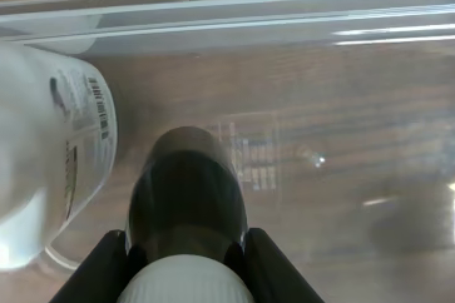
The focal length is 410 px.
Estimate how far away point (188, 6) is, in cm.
10.4
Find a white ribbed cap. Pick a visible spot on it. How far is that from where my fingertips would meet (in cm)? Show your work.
Where the fingertips would meet: pixel (186, 251), depth ≈ 9.5 cm
White ribbed cap: pixel (184, 296), depth ≈ 6.8 cm
Ahead = object depth - fingertip depth = 6.8 - 9.5 = -2.7 cm
Right of the fingertips ≈ 0.0 cm
Down from the fingertips ≈ -0.2 cm
Distance = √(ahead² + right² + down²) = √((-2.7)² + 0.0² + (-0.2)²) = 2.7 cm
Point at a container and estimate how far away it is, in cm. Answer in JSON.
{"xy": [385, 88], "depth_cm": 20.7}
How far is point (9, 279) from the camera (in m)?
0.210
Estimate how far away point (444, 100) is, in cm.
20.8
